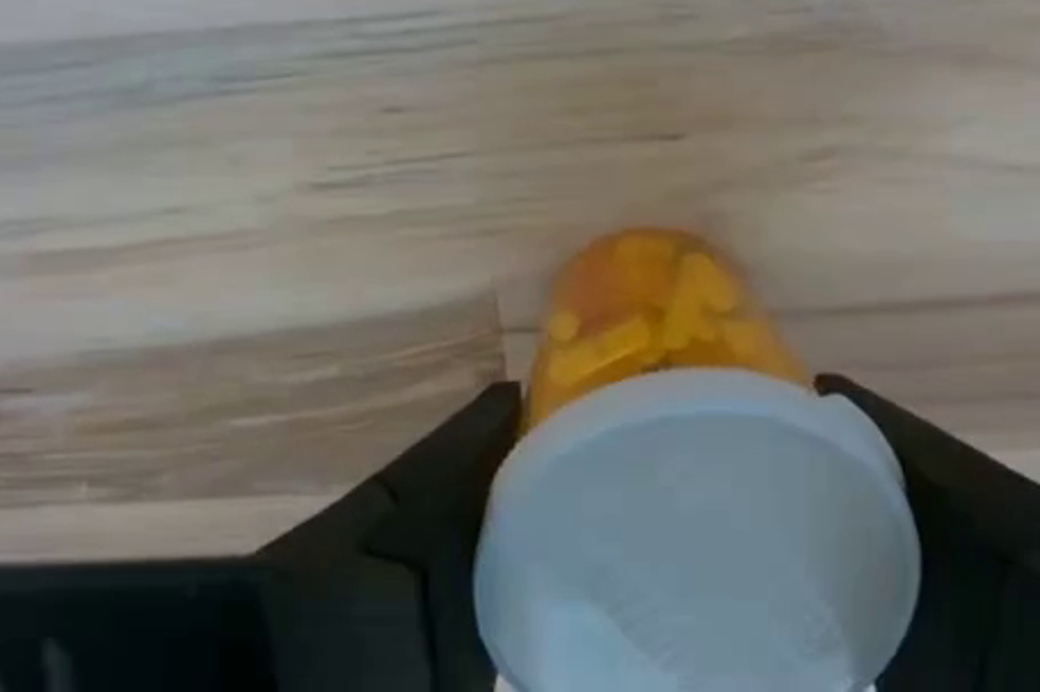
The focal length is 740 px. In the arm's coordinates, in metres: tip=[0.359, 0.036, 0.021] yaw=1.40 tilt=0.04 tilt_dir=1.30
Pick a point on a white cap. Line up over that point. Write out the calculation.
White cap: pixel (689, 521)
Where the gripper would land: (660, 417)
Gap right in the image ~ -0.002 m
Gap up in the image ~ 0.009 m, after correcting for the viewing angle (in raw pixels, the point is below the landing spot)
Image right, in the arm's axes = (cos(yaw), sin(yaw)) = (cos(1.40), sin(1.40)) = (0.170, 0.985)
Image up, in the arm's axes = (-sin(yaw), cos(yaw)) = (-0.985, 0.170)
Move = gap right * image right + gap up * image up = -0.002 * (0.170, 0.985) + 0.009 * (-0.985, 0.170) = (-0.009, 0.000) m
Target = tip + move = (0.359, 0.036) + (-0.009, 0.000) = (0.350, 0.036) m
Length of the move = sqrt((-0.009)**2 + 0.000**2) = 0.009 m
Lined up to begin with (within 0.02 m)? 0.009 < 0.02, so yes
